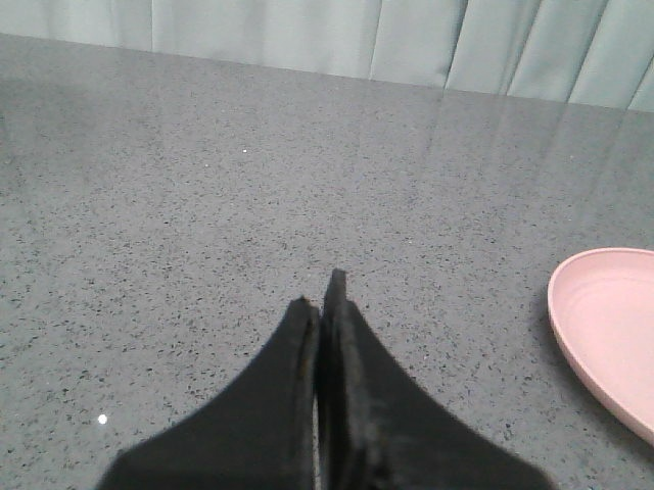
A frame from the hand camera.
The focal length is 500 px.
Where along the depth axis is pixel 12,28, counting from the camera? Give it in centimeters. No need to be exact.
The camera is 72 centimeters from pixel 12,28.

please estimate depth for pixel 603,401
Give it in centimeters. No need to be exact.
It's roughly 28 centimeters from the lens.

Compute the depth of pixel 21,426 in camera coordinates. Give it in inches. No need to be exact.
10 inches, roughly.

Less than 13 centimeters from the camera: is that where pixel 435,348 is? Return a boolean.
false

